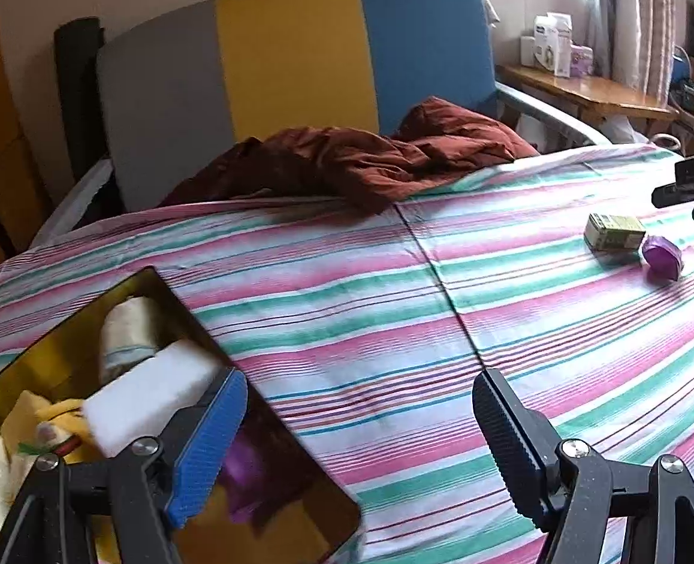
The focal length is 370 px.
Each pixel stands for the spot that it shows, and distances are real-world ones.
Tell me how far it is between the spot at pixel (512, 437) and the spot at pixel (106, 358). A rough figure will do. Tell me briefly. Approximately 28 cm.
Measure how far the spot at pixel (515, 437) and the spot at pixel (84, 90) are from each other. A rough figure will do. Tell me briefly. About 123 cm, straight-line.
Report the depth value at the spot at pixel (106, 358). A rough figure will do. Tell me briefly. About 24 cm from the camera.
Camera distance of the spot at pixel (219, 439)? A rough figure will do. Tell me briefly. Approximately 9 cm.
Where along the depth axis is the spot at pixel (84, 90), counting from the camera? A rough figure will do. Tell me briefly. About 77 cm.
